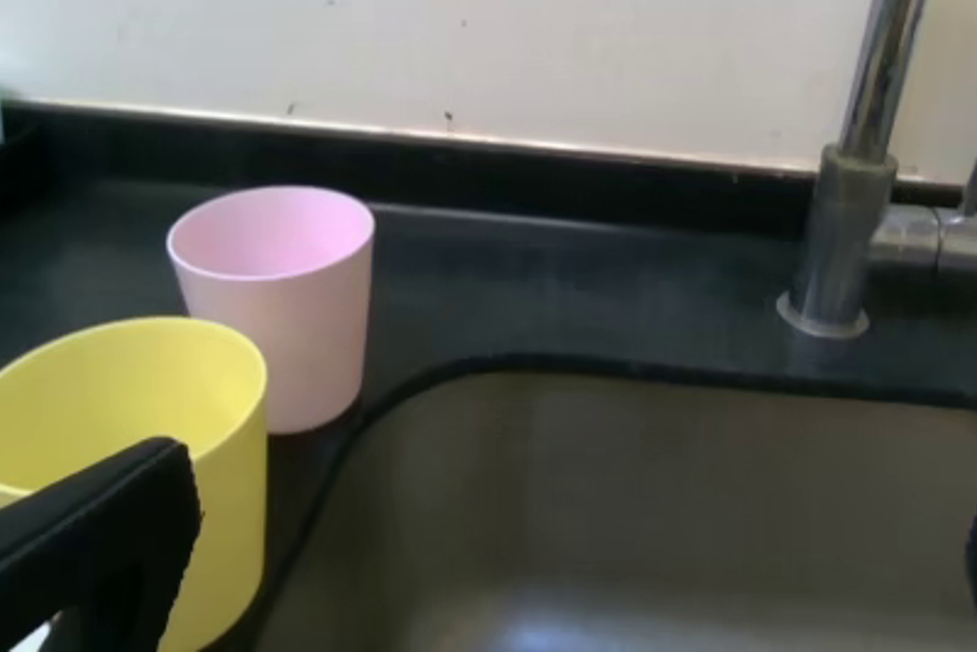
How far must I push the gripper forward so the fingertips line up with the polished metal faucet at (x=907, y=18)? 27.2 centimeters.
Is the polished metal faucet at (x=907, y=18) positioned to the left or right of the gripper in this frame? Right.
